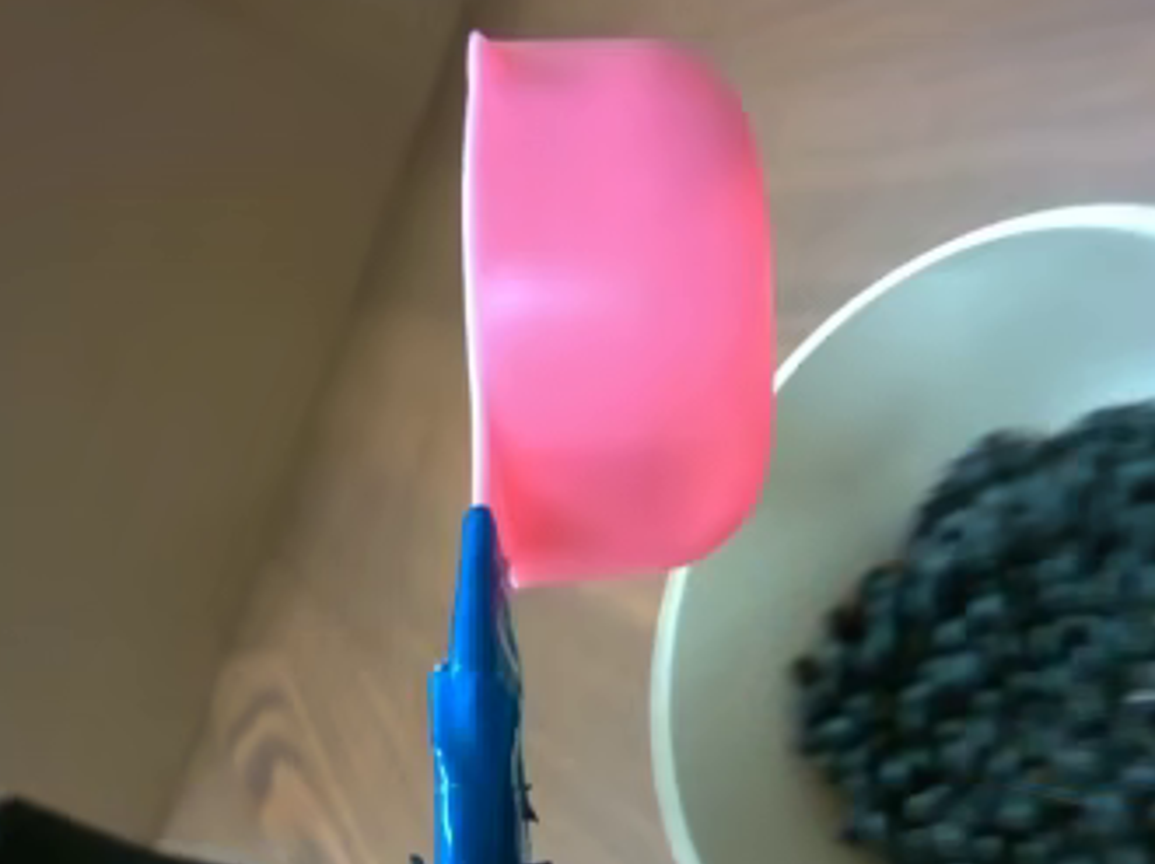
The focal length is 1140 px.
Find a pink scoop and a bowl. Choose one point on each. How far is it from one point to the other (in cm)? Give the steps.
Pink scoop: at (614, 197), depth ≈ 12.6 cm
Bowl: at (1083, 309), depth ≈ 23.7 cm
Offset in the image plane ≈ 10.9 cm
Depth offset = 23.7 - 12.6 = 11.1 cm
Straight-line distance = sqrt(offset in the image plane^2 + depth offset^2) = sqrt(10.9^2 + 11.1^2) = 15.6 cm
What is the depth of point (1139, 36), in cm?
34.2
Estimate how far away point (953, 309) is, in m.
0.255
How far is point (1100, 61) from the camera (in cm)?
35.2
